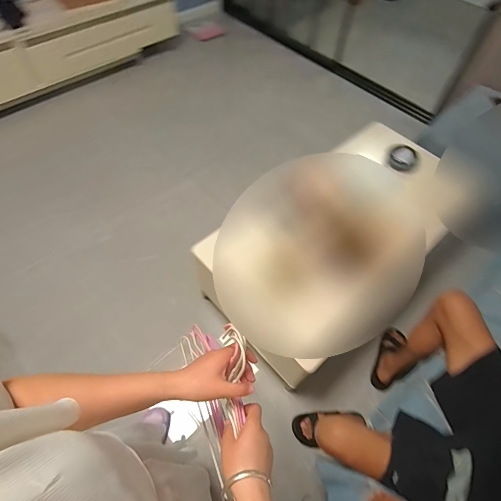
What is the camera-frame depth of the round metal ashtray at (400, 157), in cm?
154.4
